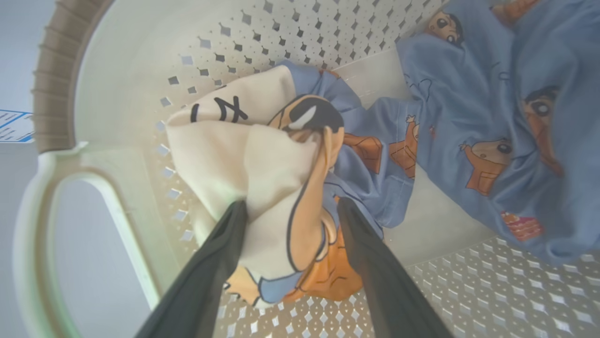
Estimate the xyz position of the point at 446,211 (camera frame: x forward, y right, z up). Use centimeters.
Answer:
(18.3, 11.6, -3.7)

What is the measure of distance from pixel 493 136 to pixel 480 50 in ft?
0.164

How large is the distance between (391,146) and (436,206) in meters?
0.063

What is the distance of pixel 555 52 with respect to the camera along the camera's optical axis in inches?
3.80

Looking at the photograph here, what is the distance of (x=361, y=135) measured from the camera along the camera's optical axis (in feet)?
0.552

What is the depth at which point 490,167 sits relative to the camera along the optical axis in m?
0.141

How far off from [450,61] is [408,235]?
130 millimetres

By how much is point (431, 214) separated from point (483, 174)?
52mm

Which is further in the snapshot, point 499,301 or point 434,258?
point 434,258

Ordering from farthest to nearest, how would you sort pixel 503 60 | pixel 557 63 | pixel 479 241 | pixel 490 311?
pixel 479 241 > pixel 490 311 > pixel 503 60 > pixel 557 63

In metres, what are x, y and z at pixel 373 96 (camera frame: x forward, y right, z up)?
(0.186, 0.059, 0.053)

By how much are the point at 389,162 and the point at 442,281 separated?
100 mm

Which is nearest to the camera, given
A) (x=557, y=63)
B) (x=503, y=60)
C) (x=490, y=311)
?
(x=557, y=63)

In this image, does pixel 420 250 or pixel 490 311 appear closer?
pixel 490 311

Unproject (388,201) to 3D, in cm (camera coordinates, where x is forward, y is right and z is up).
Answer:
(16.1, 6.1, -2.6)

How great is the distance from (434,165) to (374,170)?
1.97 inches

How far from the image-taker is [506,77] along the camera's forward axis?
117mm

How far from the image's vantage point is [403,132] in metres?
0.174

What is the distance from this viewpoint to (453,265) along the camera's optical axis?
17.8 cm

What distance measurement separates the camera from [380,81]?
0.176 metres

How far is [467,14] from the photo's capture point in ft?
0.435

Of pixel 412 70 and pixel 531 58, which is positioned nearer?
pixel 531 58

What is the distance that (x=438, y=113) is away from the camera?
0.517ft
